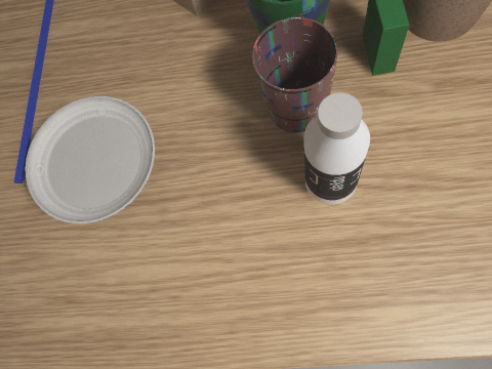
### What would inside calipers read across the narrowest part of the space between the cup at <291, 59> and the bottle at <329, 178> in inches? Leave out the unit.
1

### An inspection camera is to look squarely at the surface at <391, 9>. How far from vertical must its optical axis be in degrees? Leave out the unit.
0

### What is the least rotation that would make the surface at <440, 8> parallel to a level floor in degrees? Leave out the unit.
88

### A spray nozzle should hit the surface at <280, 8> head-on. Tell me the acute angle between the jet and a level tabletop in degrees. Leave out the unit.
1

